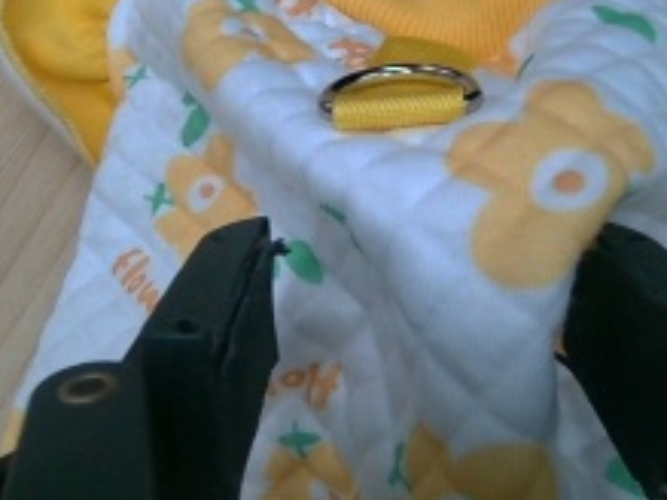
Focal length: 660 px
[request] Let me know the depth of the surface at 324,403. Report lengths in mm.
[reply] About 102 mm.
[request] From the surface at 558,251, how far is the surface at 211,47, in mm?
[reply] About 70 mm.
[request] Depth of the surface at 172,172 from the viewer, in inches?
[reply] About 5.8 in.
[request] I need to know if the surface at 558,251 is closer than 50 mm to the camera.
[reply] No.
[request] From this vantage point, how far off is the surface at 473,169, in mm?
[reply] About 78 mm.
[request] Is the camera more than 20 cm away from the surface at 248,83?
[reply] No.
